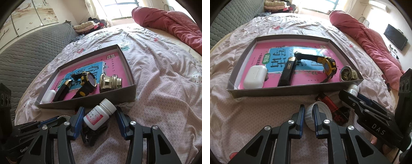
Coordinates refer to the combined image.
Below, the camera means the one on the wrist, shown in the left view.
Operator: is the cardboard tray seen at column 88, row 102 further away than 0.17 m from cam
True or false?
Robot: False
Operator: Straight-line distance, the surface at column 54, row 62 to the cardboard tray seen at column 88, row 102?
Robot: 0.653 m
Operator: The surface at column 103, row 53 to the surface at column 68, row 39, how far?
Robot: 1.290 m
Operator: Is the surface at column 54, row 62 further away from the camera than the surface at column 93, row 44? True or false?
Robot: True
Operator: the surface at column 92, row 153 vs the surface at column 103, row 53, which is further away
Robot: The surface at column 103, row 53
Operator: Roughly how far is the surface at column 93, row 44 from the surface at column 92, row 153 in the actual scene?
Robot: 0.585 m
